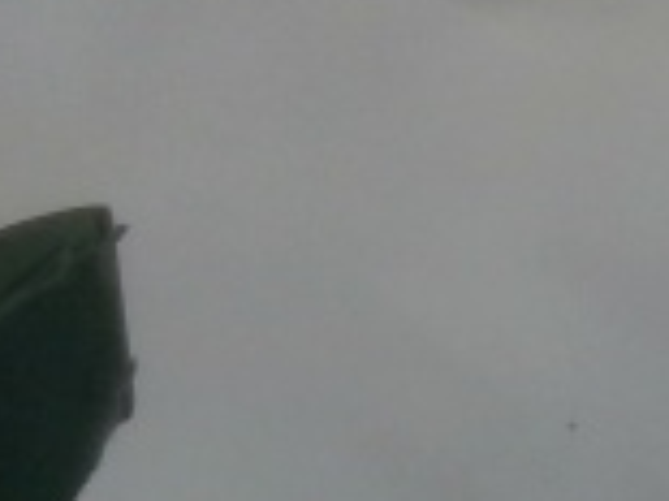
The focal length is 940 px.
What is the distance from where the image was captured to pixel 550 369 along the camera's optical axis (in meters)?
0.18

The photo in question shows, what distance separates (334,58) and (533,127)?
2.49 inches

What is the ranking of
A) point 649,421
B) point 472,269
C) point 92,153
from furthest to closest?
1. point 92,153
2. point 472,269
3. point 649,421

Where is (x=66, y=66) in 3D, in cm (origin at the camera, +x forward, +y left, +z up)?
(28.0, 7.5, 5.3)

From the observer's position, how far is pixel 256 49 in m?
0.27

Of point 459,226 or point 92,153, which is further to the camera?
point 92,153

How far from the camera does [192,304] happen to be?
212mm

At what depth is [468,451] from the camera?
17.6 cm

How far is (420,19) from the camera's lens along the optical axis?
0.27 m

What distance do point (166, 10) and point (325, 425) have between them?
159mm

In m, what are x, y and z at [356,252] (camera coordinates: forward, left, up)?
(0.214, -0.006, 0.000)

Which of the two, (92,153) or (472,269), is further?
(92,153)

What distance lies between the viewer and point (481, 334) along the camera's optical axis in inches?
7.59

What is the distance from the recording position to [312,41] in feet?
0.89

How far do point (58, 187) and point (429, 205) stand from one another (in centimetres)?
9.3

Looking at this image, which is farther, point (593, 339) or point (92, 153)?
point (92, 153)

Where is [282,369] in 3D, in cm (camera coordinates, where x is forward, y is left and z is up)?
(19.6, 1.0, -2.4)

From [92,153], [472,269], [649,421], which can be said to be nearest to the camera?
[649,421]

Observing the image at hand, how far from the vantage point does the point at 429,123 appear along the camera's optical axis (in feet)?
0.79

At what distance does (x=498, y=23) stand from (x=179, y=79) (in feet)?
0.30

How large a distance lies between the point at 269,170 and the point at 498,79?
0.07m

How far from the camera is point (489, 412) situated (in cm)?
18.1

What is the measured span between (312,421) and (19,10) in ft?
0.61
